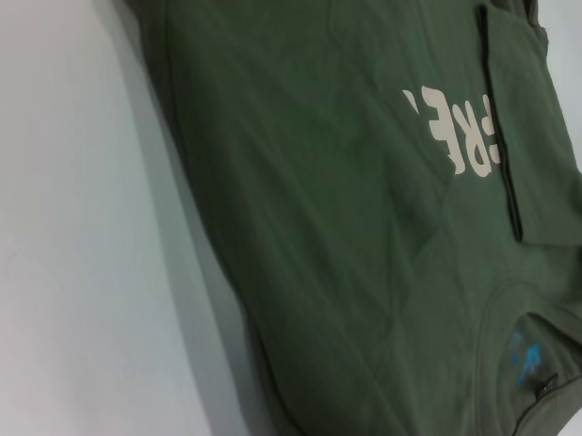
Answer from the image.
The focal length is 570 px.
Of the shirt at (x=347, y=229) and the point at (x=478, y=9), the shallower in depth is the shirt at (x=347, y=229).
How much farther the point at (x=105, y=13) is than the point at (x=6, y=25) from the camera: 2.7 cm.
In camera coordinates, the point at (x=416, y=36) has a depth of 34.6 cm.
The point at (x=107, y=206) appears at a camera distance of 17.2 cm.
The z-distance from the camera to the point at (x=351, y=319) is 22.8 cm.
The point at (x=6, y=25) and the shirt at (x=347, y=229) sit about 14.6 cm from each other.
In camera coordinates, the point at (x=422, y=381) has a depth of 25.9 cm.
